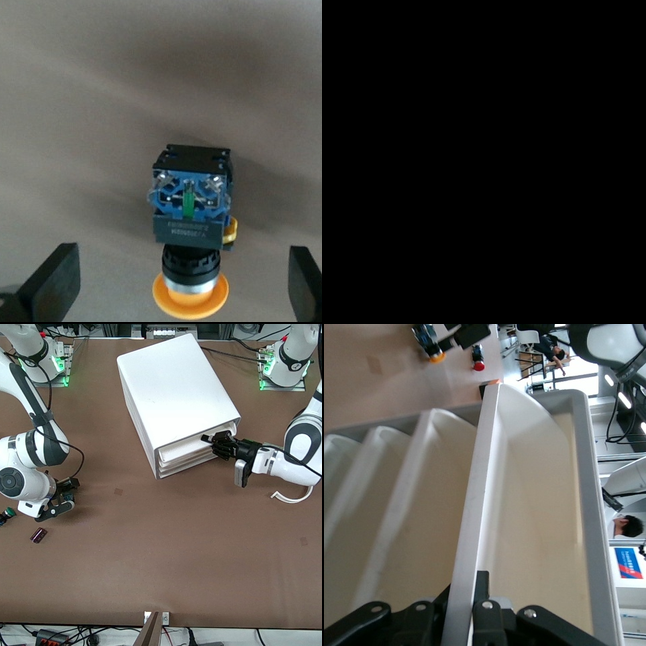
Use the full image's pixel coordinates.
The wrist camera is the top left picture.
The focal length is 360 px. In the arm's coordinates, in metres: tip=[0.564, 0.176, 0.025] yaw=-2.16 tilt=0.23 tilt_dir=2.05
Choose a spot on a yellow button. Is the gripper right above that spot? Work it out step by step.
Yellow button: pixel (190, 224)
Spot straight below the gripper: (189, 247)
Offset right in the picture ≈ 0.002 m
Offset up in the picture ≈ 0.016 m
Picture right, in the arm's axes = (cos(yaw), sin(yaw)) = (cos(-2.16), sin(-2.16)) = (-0.556, -0.831)
Picture up, in the arm's axes = (-sin(yaw), cos(yaw)) = (0.831, -0.556)
Move = offset right × picture right + offset up × picture up = 0.002 × (-0.556, -0.831) + 0.016 × (0.831, -0.556) = (0.012, -0.011) m
Goal = tip + move = (0.564, 0.176) + (0.012, -0.011) = (0.576, 0.165) m
Length of the move = √(0.012² + (-0.011)²) = 0.016 m
Lined up (within 0.02 m)? 0.016 < 0.02, so yes
